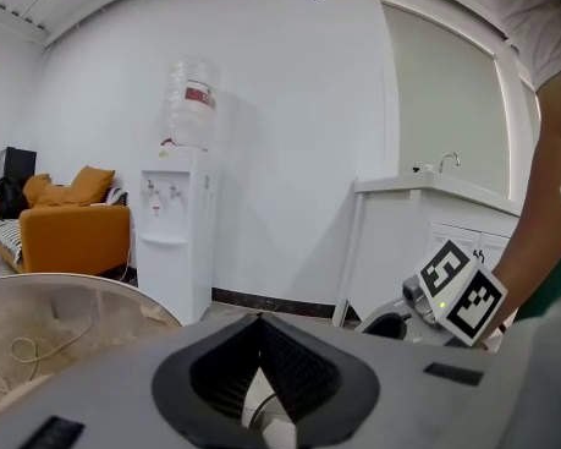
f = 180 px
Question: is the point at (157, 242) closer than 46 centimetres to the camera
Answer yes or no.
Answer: no

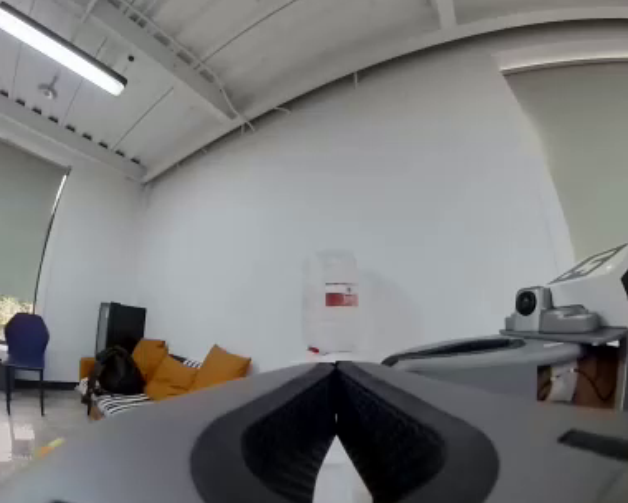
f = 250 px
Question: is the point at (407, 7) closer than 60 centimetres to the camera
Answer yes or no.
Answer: no

